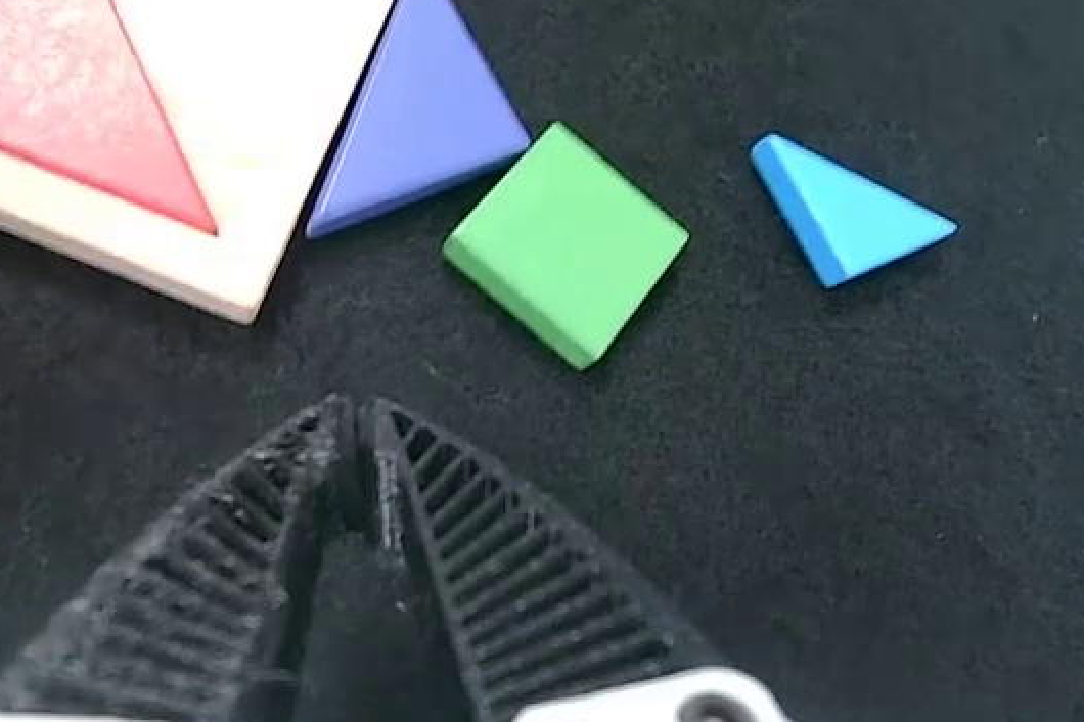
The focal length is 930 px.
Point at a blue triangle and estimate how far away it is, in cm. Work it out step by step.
Location: (841, 207)
Opposite edges: (812, 271), (861, 174)
Size in the image = √((861 - 812)² + (271 - 174)²) = 109 px
Actual size ≈ 2.4 cm
Depth = focal length × actual size / size in the image = 930 × 2.4 / 109 = 20.5 cm
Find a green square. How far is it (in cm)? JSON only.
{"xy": [567, 242], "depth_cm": 17.5}
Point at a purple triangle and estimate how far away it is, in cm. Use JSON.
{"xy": [412, 111], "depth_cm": 17.6}
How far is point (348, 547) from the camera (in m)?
0.154
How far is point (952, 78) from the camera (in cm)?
22.6
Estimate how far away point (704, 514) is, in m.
0.173
